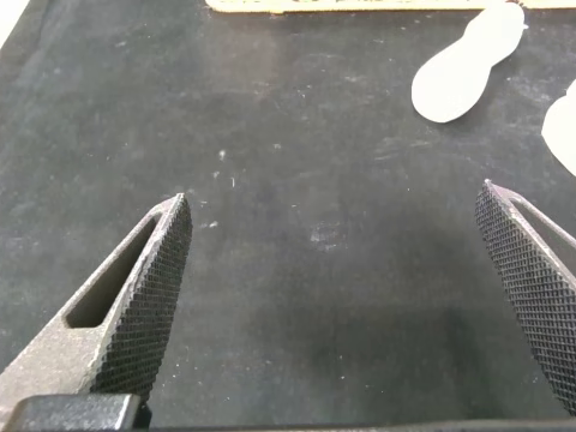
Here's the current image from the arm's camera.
* **depth reading for the spray bottle @ x=468, y=70:** 28.5cm
* **nearer item, point x=46, y=292 vs point x=534, y=383:** point x=534, y=383
* **point x=426, y=103 range from camera:** 29.4cm
* **dist point x=456, y=265 to the spray bottle @ x=468, y=70:** 15.4cm
* **point x=456, y=265 depth (from camera):** 23.0cm
* **point x=447, y=94 z-depth:** 28.7cm
